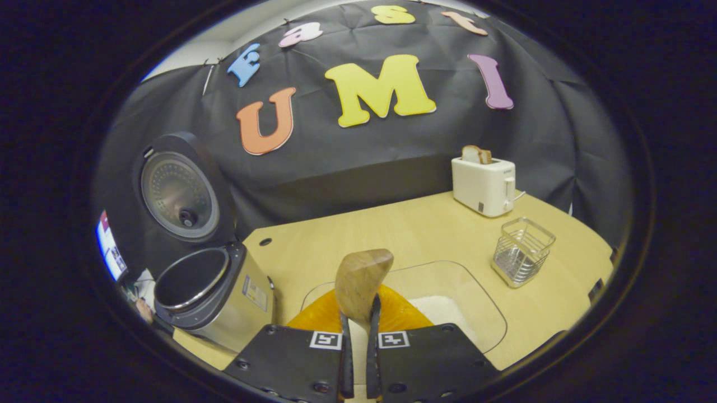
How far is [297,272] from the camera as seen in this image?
1.371ft

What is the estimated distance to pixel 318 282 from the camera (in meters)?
0.368

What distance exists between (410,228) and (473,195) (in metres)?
0.239

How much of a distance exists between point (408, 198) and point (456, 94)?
530 mm

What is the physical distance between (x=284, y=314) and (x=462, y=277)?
34.5cm

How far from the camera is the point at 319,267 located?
1.382 feet

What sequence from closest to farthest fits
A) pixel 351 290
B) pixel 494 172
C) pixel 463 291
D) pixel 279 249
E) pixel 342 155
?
1. pixel 351 290
2. pixel 463 291
3. pixel 494 172
4. pixel 279 249
5. pixel 342 155

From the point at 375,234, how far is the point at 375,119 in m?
0.462

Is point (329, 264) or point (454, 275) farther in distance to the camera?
point (329, 264)

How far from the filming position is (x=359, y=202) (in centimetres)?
74.4

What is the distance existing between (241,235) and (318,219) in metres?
0.573

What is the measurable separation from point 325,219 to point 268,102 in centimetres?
64.8

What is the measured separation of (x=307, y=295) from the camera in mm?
333

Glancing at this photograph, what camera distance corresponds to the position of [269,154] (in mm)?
689

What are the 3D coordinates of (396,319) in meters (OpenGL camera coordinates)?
(0.022, -0.063, -0.084)

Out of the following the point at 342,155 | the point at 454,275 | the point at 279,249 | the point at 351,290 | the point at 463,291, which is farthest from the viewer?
the point at 342,155

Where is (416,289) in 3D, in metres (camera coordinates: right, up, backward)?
(0.107, -0.143, -0.292)

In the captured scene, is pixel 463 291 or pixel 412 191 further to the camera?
pixel 412 191

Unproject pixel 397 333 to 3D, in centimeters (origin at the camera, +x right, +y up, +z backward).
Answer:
(1.8, -5.8, -6.5)

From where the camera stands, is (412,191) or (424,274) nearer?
(424,274)

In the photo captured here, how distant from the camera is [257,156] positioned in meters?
0.697

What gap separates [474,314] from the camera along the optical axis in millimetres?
202

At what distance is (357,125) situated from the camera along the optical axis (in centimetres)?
59.9
